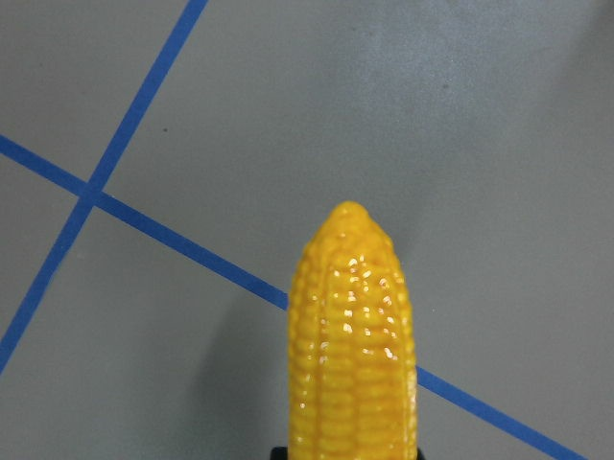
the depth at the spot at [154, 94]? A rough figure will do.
about 0.27 meters

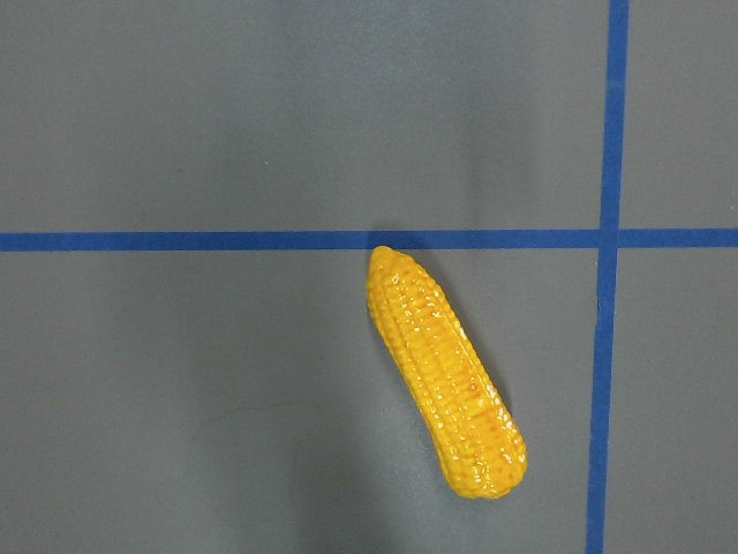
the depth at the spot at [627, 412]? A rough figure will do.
about 0.29 meters

